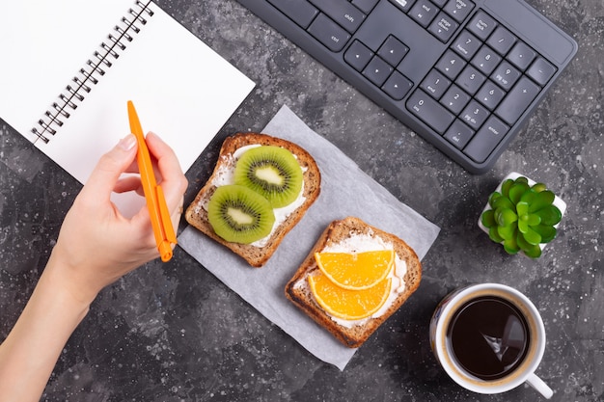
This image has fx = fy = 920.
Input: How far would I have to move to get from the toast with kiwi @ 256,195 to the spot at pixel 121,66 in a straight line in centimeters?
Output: about 14.5 centimeters
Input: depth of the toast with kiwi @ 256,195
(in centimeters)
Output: about 70.2 centimeters
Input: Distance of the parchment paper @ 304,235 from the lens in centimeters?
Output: about 73.2 centimeters
